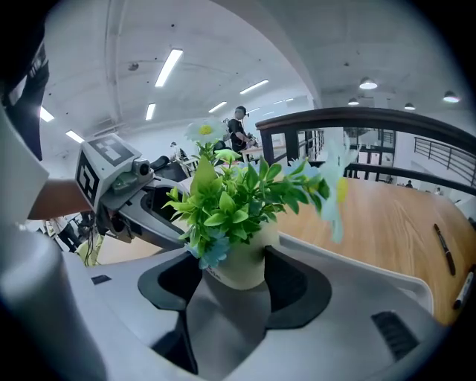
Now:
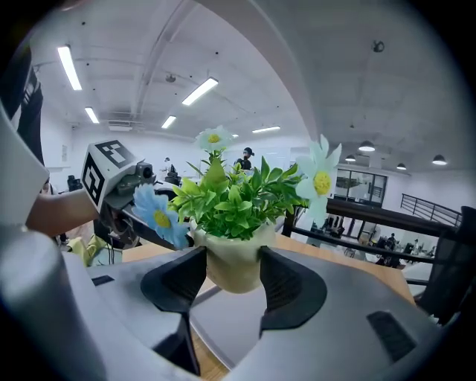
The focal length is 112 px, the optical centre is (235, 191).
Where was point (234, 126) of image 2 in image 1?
[220, 94]
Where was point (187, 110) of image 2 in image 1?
[165, 94]
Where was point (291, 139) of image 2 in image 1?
[284, 91]
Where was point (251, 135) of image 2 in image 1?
[239, 97]
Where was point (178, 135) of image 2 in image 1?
[166, 122]
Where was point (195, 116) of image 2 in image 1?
[175, 97]
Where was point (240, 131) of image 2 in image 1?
[228, 96]
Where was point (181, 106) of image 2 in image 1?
[156, 91]
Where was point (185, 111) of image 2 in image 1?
[164, 96]
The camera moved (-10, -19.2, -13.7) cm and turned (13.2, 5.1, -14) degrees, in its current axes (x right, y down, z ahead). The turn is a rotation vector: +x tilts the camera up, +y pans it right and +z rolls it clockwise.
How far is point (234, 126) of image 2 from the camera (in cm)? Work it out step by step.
Match in image 1: (220, 94)
Lens distortion: too large to triangulate
Depth by eye ~ 542.4 cm
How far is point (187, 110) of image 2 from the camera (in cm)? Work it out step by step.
Match in image 1: (165, 94)
Lens distortion: too large to triangulate
Depth by eye ~ 389.2 cm
